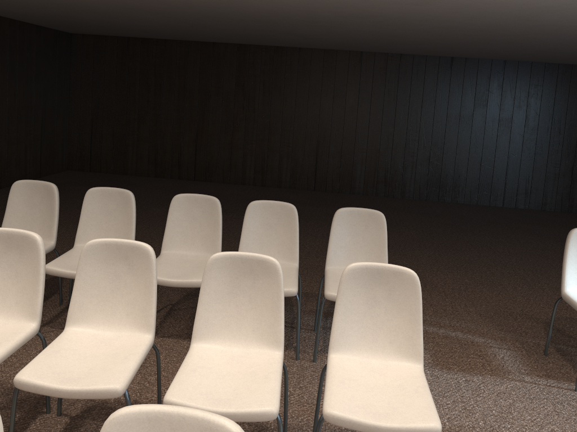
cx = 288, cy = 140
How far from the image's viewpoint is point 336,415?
1.87m

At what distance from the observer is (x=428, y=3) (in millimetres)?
3966

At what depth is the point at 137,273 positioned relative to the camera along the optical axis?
2.41m

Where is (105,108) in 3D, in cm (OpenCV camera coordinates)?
(-326, -55, 881)

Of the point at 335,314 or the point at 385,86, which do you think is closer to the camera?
the point at 335,314

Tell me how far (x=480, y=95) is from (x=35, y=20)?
276 inches

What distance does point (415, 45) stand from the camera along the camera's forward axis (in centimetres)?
692

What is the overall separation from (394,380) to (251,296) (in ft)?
2.41

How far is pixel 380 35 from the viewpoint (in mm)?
6102

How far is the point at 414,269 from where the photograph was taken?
4.93 meters

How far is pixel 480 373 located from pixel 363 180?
5500mm

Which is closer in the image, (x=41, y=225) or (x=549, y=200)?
(x=41, y=225)

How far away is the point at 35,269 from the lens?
2.42 m

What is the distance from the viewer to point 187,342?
3.22m

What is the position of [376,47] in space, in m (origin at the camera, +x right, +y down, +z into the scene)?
(1.35, -1.42, 7.58)

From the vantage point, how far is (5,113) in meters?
7.14

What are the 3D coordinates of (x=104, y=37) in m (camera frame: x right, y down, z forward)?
(-3.24, -1.81, 8.69)

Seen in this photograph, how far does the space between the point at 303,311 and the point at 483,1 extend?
8.98 feet

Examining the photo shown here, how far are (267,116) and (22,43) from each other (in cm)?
395

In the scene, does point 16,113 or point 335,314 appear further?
point 16,113

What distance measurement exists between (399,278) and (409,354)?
1.12ft

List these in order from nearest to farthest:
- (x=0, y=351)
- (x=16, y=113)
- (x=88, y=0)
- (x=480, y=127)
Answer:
(x=0, y=351) < (x=88, y=0) < (x=16, y=113) < (x=480, y=127)

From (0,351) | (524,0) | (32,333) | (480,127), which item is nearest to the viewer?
(0,351)
